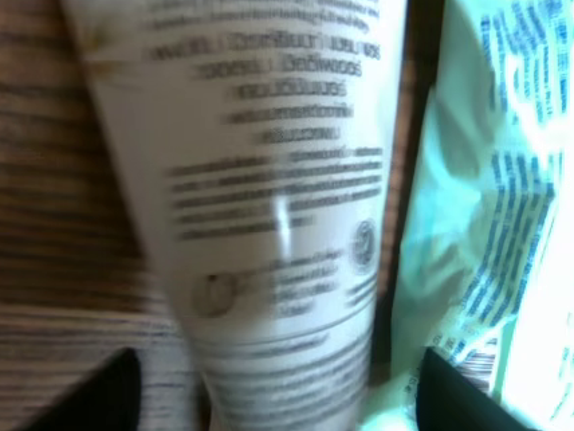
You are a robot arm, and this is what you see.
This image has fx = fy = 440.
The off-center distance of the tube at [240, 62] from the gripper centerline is 0.3 centimetres to the left.
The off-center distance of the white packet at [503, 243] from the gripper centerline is 5.2 centimetres to the right.
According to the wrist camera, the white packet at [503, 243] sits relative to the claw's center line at 2.5 centimetres up.
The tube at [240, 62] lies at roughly 5.8 centimetres from the camera.
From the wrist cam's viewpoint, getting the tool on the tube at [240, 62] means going up.
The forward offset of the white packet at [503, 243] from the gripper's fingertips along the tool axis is 1.2 centimetres.
